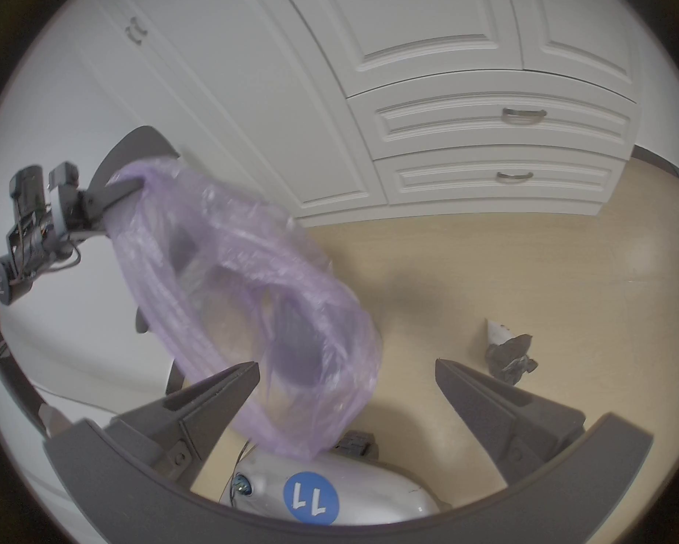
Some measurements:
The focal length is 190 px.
Estimate the camera's range to the surface at [390, 136]. Use m. Format: JSON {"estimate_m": 0.406}
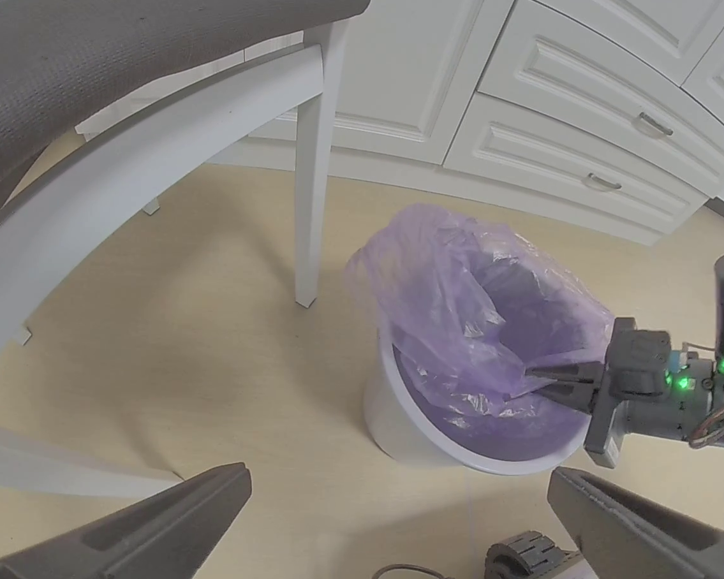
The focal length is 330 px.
Estimate the camera's range to the surface at [222, 309]. Use m. Format: JSON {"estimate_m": 0.507}
